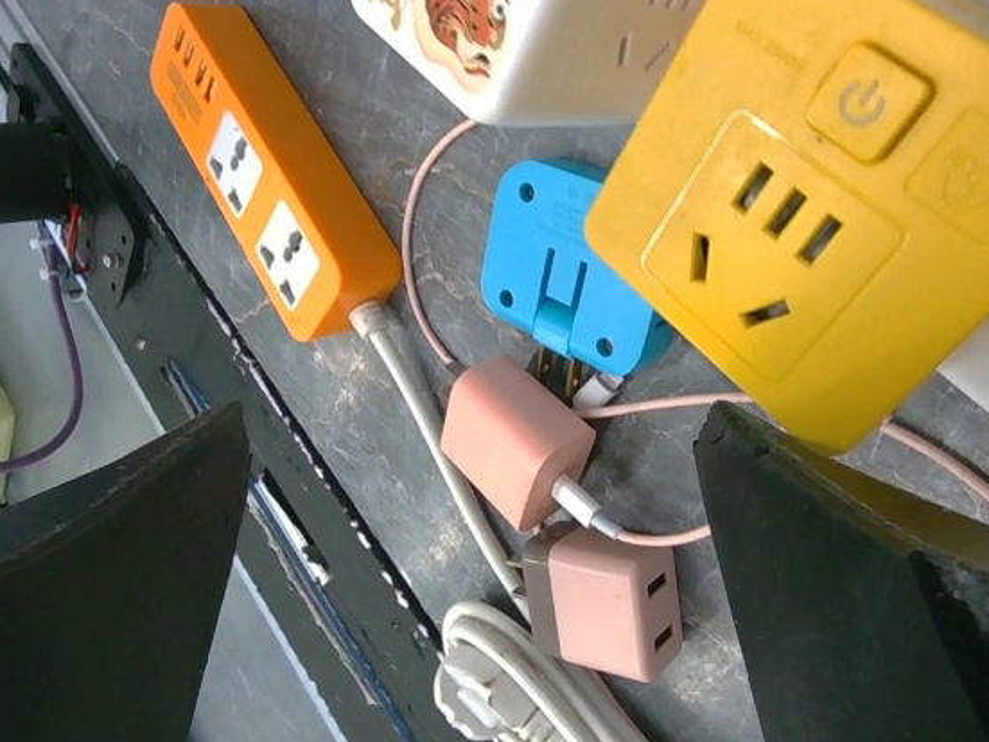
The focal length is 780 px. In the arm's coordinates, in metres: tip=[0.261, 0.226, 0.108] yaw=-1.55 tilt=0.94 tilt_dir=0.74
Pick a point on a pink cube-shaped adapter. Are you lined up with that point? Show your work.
Pink cube-shaped adapter: pixel (519, 442)
Spot straight below the gripper: (710, 326)
Error right in the picture ≈ -0.045 m
Error up in the picture ≈ -0.038 m
Picture right, in the arm's axes = (cos(yaw), sin(yaw)) = (cos(-1.55), sin(-1.55)) = (0.021, -1.000)
Picture up, in the arm's axes = (-sin(yaw), cos(yaw)) = (1.000, 0.021)
Move = error right × picture right + error up × picture up = -0.045 × (0.021, -1.000) + (-0.038) × (1.000, 0.021) = (-0.039, 0.044) m
Target = tip + move = (0.261, 0.226) + (-0.039, 0.044) = (0.222, 0.270) m
Length of the move = √((-0.039)² + 0.044²) = 0.059 m
Lined up (within 0.02 m)? 0.059 ≥ 0.02, so no
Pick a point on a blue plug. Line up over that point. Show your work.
Blue plug: pixel (550, 286)
Spot straight below the gripper: (710, 326)
Error right in the picture ≈ -0.047 m
Error up in the picture ≈ 0.008 m
Picture right, in the arm's axes = (cos(yaw), sin(yaw)) = (cos(-1.55), sin(-1.55)) = (0.021, -1.000)
Picture up, in the arm's axes = (-sin(yaw), cos(yaw)) = (1.000, 0.021)
Move = error right × picture right + error up × picture up = -0.047 × (0.021, -1.000) + 0.008 × (1.000, 0.021) = (0.007, 0.047) m
Target = tip + move = (0.261, 0.226) + (0.007, 0.047) = (0.268, 0.273) m
Length of the move = √(0.007² + 0.047²) = 0.048 m
Lined up already (within 0.02 m)? 0.048 ≥ 0.02, so no
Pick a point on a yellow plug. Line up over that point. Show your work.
Yellow plug: pixel (867, 160)
Spot straight below the gripper: (710, 326)
Error right in the picture ≈ 0.063 m
Error up in the picture ≈ 0.050 m
Picture right, in the arm's axes = (cos(yaw), sin(yaw)) = (cos(-1.55), sin(-1.55)) = (0.021, -1.000)
Picture up, in the arm's axes = (-sin(yaw), cos(yaw)) = (1.000, 0.021)
Move = error right × picture right + error up × picture up = 0.063 × (0.021, -1.000) + 0.050 × (1.000, 0.021) = (0.051, -0.062) m
Target = tip + move = (0.261, 0.226) + (0.051, -0.062) = (0.312, 0.164) m
Length of the move = √(0.051² + (-0.062)²) = 0.080 m
Lined up already (within 0.02 m)? 0.080 ≥ 0.02, so no
